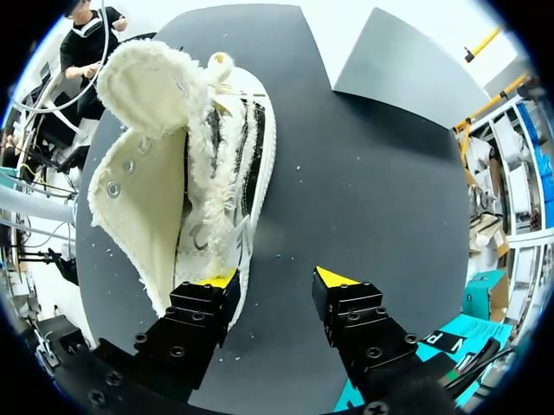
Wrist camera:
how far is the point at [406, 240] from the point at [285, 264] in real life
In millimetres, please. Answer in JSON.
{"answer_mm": 152}
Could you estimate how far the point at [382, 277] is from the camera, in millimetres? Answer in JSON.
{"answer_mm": 171}
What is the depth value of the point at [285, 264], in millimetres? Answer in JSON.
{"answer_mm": 166}
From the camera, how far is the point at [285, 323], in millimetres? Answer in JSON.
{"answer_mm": 155}
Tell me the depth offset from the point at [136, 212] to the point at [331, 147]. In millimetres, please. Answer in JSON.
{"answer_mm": 92}
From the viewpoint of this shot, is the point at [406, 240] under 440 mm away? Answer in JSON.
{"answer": true}
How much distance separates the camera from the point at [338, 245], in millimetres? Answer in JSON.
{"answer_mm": 173}
